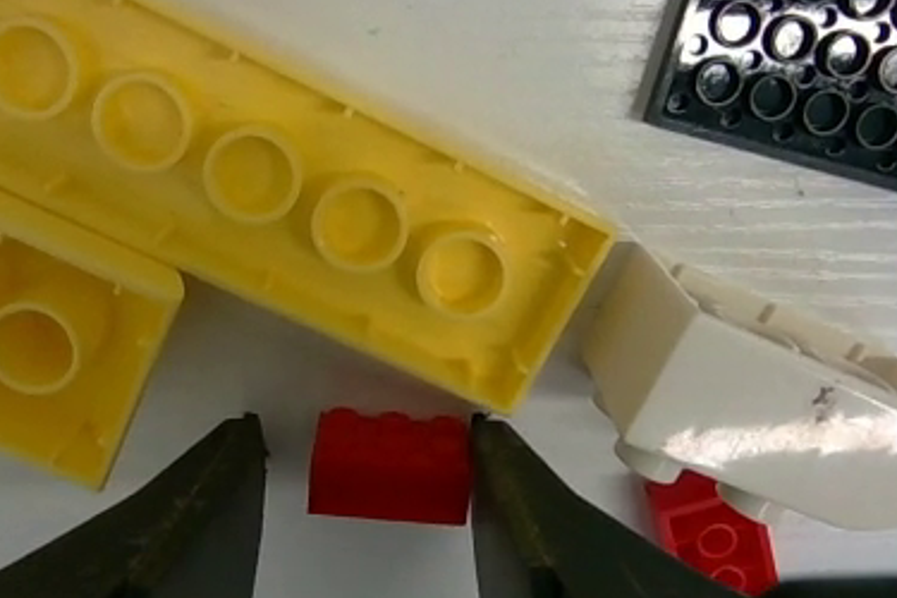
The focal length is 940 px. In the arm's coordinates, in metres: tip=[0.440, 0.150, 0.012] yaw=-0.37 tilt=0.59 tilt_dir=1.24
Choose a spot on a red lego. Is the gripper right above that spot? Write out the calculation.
Red lego: at (393, 467)
Where the gripper would land: (363, 440)
Gap right in the image ~ 0.005 m
Gap up in the image ~ 0.001 m
Image right, in the arm's axes = (cos(yaw), sin(yaw)) = (cos(-0.37), sin(-0.37)) = (0.932, -0.362)
Image up, in the arm's axes = (-sin(yaw), cos(yaw)) = (0.362, 0.932)
Move = gap right * image right + gap up * image up = 0.005 * (0.932, -0.362) + 0.001 * (0.362, 0.932) = (0.005, -0.001) m
Target = tip + move = (0.440, 0.150) + (0.005, -0.001) = (0.445, 0.149) m
Distance to move = sqrt(0.005**2 + (-0.001)**2) = 0.005 m
Lined up (within 0.02 m)? 0.005 < 0.02, so yes
